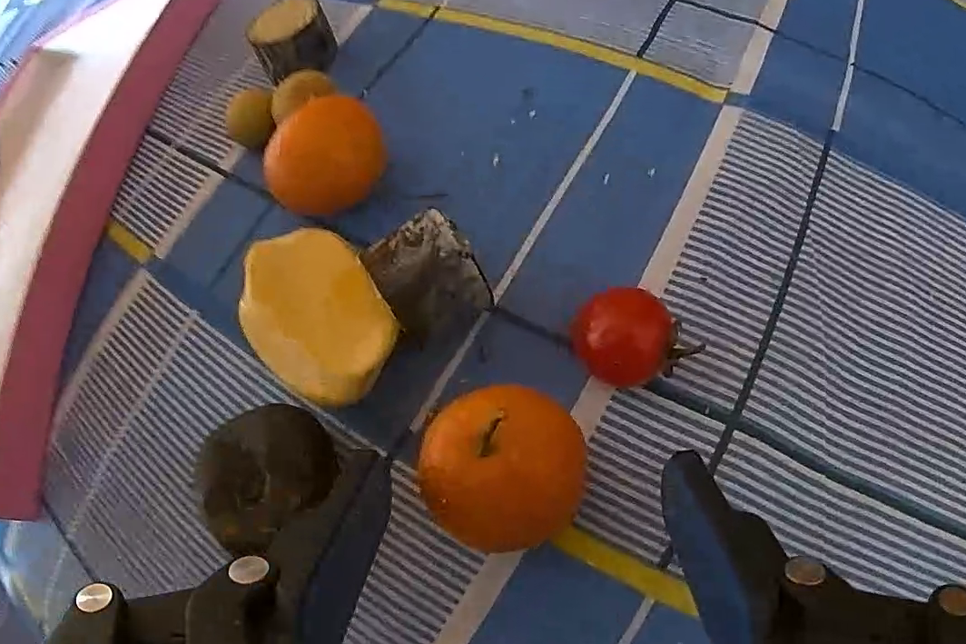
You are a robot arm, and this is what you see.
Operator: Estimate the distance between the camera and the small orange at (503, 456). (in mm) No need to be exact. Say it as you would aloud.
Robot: One hundred thirteen millimetres.
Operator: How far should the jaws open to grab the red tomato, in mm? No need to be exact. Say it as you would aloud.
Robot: Twenty-four millimetres.
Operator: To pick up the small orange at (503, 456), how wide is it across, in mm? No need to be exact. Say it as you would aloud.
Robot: Thirty-seven millimetres.
